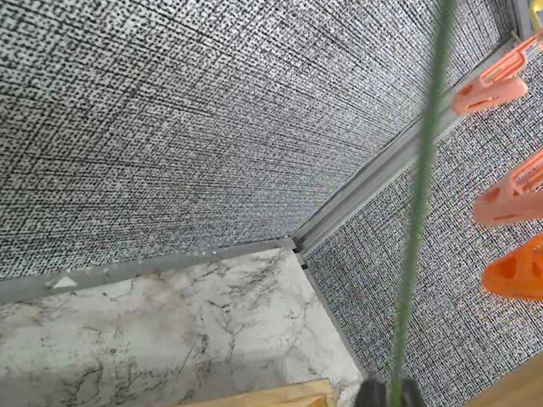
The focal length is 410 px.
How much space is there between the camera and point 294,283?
0.61 m

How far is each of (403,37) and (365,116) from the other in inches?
4.97

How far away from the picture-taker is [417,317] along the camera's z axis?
61.7cm

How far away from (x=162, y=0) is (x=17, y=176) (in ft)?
0.50

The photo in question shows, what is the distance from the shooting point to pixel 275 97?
0.39 metres

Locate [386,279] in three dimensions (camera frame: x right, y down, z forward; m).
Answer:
(0.189, 0.115, 0.647)

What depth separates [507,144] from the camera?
53.2 centimetres

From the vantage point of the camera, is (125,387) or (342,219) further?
(342,219)

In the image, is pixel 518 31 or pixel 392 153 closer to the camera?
pixel 518 31

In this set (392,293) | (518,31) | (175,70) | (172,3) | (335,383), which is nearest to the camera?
(172,3)

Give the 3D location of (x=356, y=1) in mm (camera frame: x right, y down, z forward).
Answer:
(73, -161, 329)

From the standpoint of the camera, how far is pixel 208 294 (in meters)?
0.50

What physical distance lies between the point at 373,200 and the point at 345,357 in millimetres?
228

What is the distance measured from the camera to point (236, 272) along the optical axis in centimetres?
54.5

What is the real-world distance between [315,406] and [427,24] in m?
0.40

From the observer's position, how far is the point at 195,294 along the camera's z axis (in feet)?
1.60

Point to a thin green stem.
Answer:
(422, 148)

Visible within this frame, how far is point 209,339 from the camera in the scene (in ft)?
1.52
